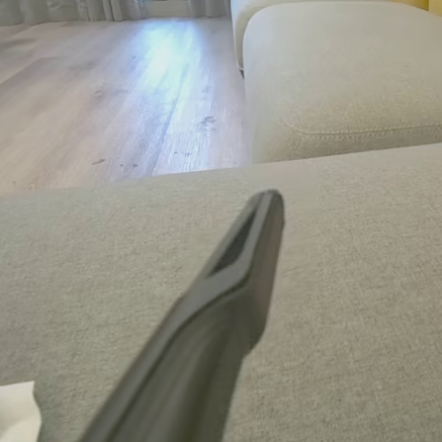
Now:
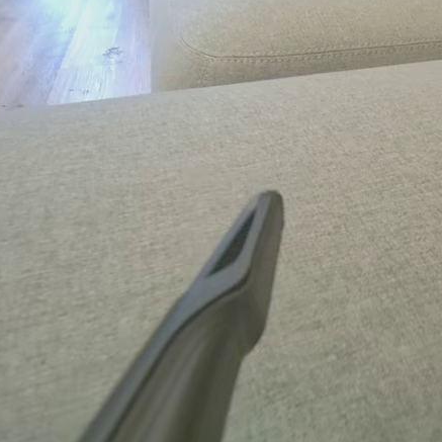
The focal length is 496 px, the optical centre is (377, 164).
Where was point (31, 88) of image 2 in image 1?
[144, 150]
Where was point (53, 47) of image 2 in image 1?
[159, 115]
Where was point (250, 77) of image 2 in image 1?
[331, 149]
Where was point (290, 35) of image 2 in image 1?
[361, 118]
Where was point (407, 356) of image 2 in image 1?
[422, 302]
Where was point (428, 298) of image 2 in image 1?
[437, 278]
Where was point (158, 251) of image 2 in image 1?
[296, 251]
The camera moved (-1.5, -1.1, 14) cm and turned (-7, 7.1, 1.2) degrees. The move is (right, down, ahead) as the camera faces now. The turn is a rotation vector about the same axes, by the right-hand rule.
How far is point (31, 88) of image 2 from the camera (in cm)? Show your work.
Match in image 1: (144, 150)
Lens distortion: too large to triangulate
Estimated depth ≈ 115.6 cm
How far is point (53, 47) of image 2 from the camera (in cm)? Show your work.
Match in image 1: (159, 115)
Lens distortion: too large to triangulate
Estimated depth ≈ 138.6 cm
